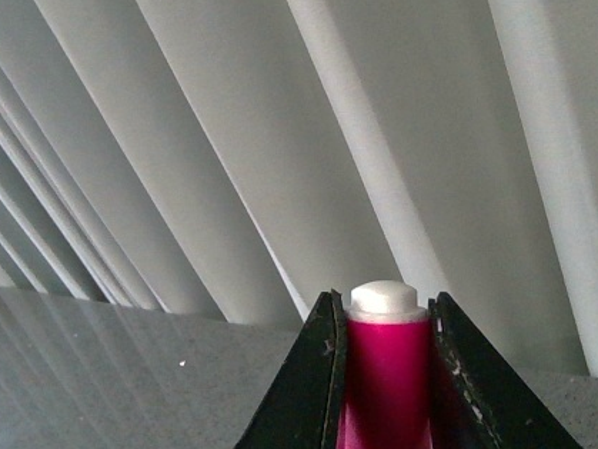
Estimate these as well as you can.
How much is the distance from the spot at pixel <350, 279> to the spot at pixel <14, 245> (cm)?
76.0cm
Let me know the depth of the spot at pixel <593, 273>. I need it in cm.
37.0cm
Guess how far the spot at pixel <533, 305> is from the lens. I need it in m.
0.487m
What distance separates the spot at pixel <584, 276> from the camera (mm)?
379mm
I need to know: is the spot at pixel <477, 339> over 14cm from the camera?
no
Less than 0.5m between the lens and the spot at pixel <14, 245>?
no
